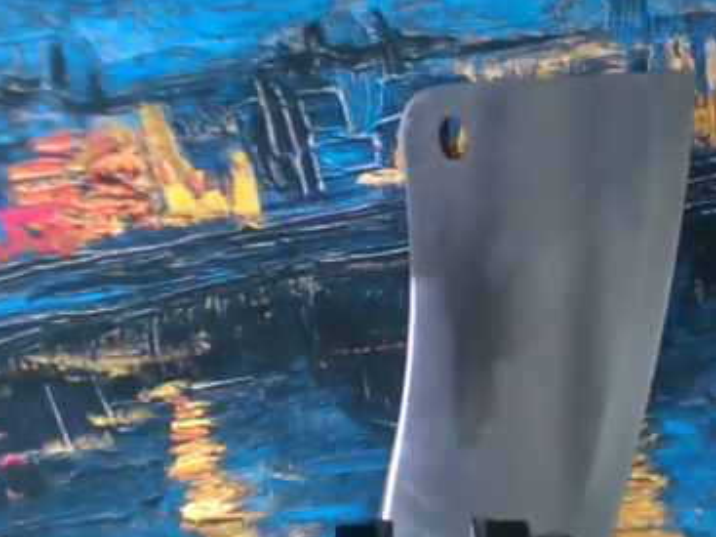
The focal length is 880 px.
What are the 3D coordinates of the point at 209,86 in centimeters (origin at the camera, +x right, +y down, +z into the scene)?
(-4.1, -5.1, 25.4)

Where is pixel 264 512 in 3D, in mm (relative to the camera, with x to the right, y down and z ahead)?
(-32, 83, 304)

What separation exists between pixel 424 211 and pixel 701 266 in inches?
3.50

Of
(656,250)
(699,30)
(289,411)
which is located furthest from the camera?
(289,411)

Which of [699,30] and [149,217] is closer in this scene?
[699,30]

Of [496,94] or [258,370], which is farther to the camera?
[258,370]

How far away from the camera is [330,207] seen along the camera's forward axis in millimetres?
265

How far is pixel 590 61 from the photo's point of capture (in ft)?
0.81

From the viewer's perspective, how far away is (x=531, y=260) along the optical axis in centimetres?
26.7

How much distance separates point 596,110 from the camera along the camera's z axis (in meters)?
0.25

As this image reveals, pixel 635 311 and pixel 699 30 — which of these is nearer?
pixel 699 30

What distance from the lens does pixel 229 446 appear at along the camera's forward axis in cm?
29.6

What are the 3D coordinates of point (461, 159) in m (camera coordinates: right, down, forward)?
(0.030, -0.032, 0.257)

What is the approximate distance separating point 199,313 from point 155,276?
0.02m

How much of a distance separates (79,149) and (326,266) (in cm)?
7.7

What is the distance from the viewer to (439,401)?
0.28 m

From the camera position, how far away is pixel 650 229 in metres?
0.26

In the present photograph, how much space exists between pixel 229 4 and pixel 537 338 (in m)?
0.13

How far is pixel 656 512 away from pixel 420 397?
9.6cm

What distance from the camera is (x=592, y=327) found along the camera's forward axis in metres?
0.27

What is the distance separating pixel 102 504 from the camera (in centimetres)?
30.5

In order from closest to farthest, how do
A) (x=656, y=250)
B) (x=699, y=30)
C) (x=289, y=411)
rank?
(x=699, y=30) < (x=656, y=250) < (x=289, y=411)

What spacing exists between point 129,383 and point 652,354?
167 millimetres
